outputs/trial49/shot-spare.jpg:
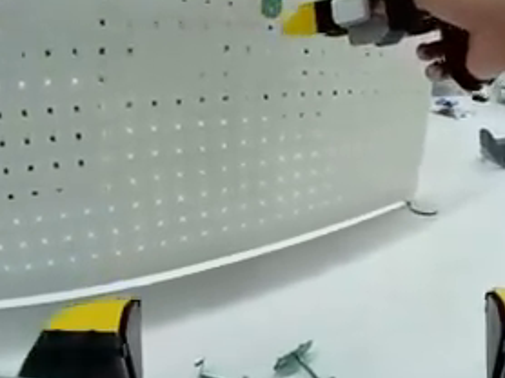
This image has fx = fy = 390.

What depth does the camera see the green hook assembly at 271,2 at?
Around 14.9 inches
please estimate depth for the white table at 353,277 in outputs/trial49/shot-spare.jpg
Around 17.6 inches
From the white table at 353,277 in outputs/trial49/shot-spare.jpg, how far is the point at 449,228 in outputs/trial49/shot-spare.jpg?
Around 8.5 inches
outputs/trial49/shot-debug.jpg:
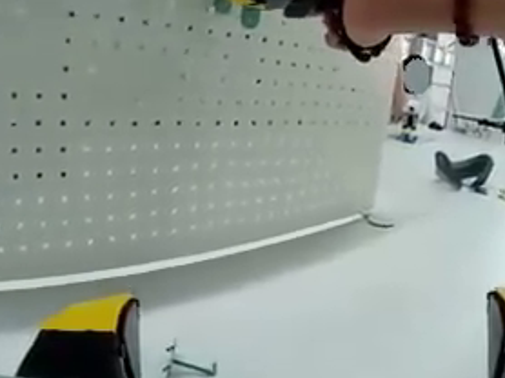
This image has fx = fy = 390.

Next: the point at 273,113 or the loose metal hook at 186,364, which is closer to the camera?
The loose metal hook at 186,364
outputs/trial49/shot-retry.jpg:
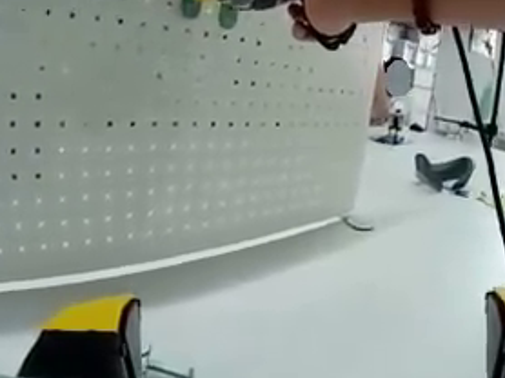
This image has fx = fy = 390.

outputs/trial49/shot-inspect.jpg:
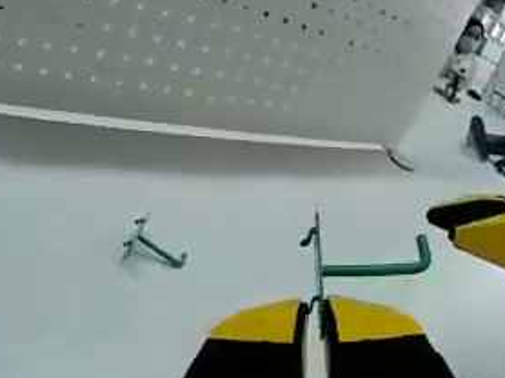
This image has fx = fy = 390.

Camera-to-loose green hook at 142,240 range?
Around 10.5 inches
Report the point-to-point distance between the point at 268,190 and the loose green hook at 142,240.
Around 6.6 inches
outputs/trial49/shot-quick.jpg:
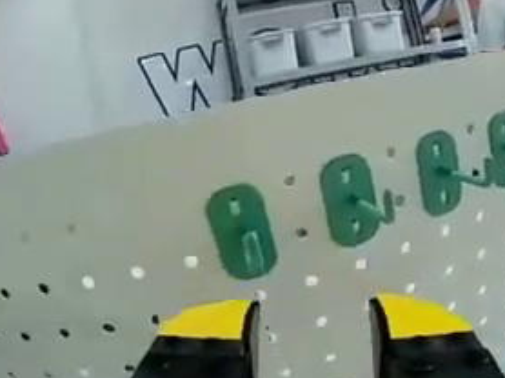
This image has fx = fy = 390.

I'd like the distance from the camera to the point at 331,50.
Around 78.9 inches
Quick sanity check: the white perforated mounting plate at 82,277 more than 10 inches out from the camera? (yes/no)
No
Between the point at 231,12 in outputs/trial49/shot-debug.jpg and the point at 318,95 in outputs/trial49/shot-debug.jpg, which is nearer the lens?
The point at 231,12 in outputs/trial49/shot-debug.jpg
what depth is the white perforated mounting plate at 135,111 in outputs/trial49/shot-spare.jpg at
Around 13.9 inches
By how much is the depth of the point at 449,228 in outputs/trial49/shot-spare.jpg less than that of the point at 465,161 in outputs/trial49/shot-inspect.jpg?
8.5 inches
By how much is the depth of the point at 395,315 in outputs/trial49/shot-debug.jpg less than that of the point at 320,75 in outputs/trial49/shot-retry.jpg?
5.2 inches
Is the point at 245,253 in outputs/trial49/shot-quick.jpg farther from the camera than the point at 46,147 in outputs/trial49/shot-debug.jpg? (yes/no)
No
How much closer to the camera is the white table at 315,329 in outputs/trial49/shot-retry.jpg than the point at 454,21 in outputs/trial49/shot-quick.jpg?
77.8 inches
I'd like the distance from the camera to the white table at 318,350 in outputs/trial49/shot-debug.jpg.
Around 13.7 inches
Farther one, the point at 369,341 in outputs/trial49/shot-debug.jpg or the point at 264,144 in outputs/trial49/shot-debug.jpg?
The point at 264,144 in outputs/trial49/shot-debug.jpg
